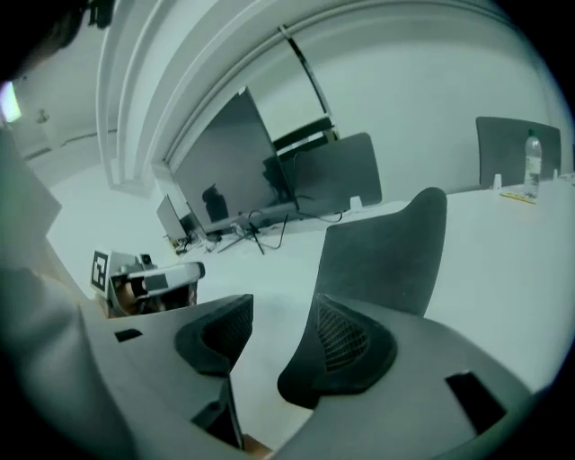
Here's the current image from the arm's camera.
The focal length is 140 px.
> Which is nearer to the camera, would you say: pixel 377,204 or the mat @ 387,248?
The mat @ 387,248 is closer.
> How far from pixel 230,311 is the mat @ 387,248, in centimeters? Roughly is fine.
It comes to 31 cm.
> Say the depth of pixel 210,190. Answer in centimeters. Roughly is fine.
It's about 50 cm away.
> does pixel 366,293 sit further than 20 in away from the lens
no
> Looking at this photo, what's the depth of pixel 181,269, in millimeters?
Somewhere near 141 mm.
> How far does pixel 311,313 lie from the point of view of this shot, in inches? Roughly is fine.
Pixel 311,313 sits about 8 in away.
